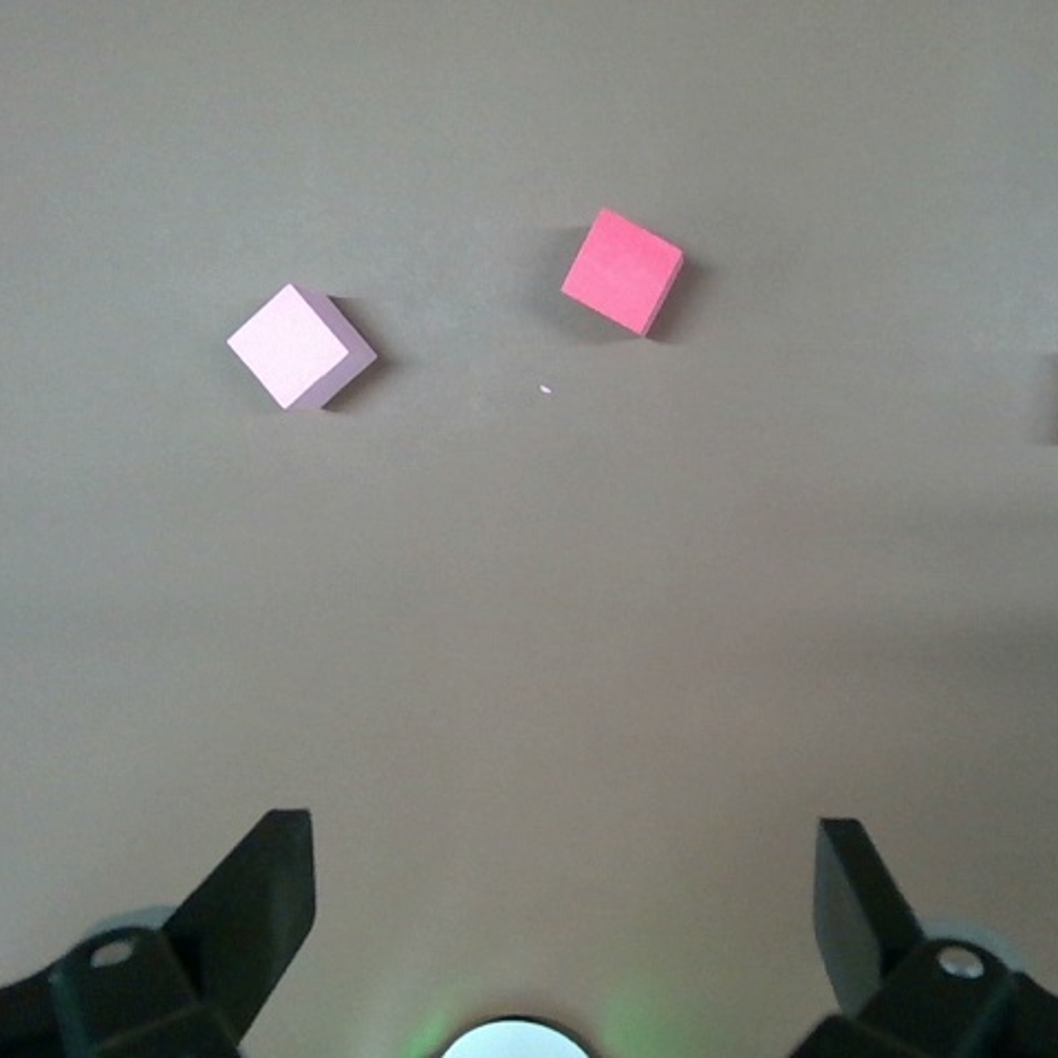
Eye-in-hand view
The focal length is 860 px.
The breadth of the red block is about 6.3 centimetres.
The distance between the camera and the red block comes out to 55.4 centimetres.
